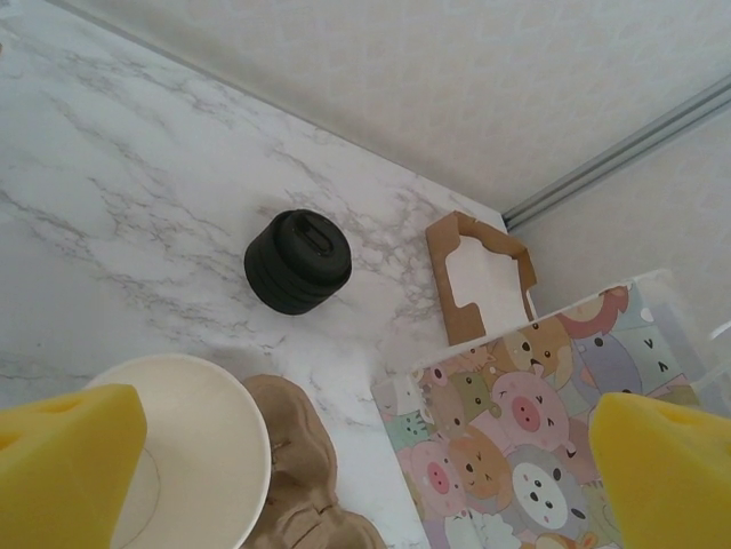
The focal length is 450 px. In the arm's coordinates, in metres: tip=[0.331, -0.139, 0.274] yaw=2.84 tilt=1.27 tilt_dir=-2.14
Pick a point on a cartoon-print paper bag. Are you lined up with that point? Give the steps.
Cartoon-print paper bag: pixel (488, 423)
Where the gripper would land if it went straight down: (70, 530)
Error right in the picture ≈ 0.250 m
Error up in the picture ≈ 0.091 m
Picture right, in the arm's axes = (cos(yaw), sin(yaw)) = (cos(2.84), sin(2.84)) = (-0.955, 0.297)
Picture up, in the arm's axes = (-sin(yaw), cos(yaw)) = (-0.297, -0.955)
Move = error right · picture right + error up · picture up = 0.250 · (-0.955, 0.297) + 0.091 · (-0.297, -0.955) = (-0.266, -0.013) m
New position = tip + move = (0.331, -0.139) + (-0.266, -0.013) = (0.065, -0.152) m
Length of the move = √((-0.266)² + (-0.013)²) = 0.266 m
Lined up (within 0.02 m)? 0.266 ≥ 0.02, so no
